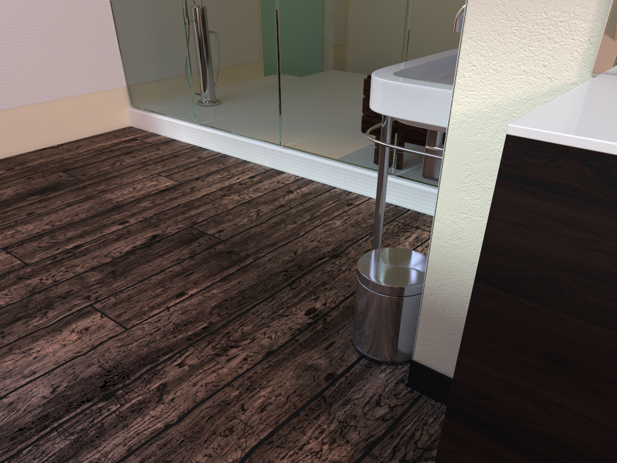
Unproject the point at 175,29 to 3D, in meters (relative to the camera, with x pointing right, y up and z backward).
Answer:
(-0.74, 1.25, -2.98)

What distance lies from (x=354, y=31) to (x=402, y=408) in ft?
5.28

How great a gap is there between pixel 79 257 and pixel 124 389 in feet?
2.65

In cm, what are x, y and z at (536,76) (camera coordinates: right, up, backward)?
(39, 30, -90)

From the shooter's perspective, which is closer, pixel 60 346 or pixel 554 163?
pixel 554 163

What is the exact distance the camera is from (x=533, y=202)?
1.99 ft

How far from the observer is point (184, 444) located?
1299 mm

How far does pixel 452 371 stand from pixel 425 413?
14 cm

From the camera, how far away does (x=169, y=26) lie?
3001 millimetres

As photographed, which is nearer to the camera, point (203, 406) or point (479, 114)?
point (479, 114)

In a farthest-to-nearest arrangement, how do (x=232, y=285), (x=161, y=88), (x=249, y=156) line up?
(x=161, y=88), (x=249, y=156), (x=232, y=285)

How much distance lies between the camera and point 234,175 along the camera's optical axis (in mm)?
2827

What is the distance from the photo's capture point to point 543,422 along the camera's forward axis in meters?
0.75

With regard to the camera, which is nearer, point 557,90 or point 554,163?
point 554,163

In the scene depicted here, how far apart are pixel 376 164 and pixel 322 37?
62cm

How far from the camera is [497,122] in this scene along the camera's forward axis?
0.98 metres

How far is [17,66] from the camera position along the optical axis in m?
2.96

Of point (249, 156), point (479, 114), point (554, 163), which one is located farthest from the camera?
point (249, 156)

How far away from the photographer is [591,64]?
0.84m

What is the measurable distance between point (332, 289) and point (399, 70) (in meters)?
0.79

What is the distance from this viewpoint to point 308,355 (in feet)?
5.14

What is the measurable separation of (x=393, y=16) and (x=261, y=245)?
106 centimetres

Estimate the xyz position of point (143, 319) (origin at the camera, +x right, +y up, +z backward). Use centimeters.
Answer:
(-53, -21, -172)
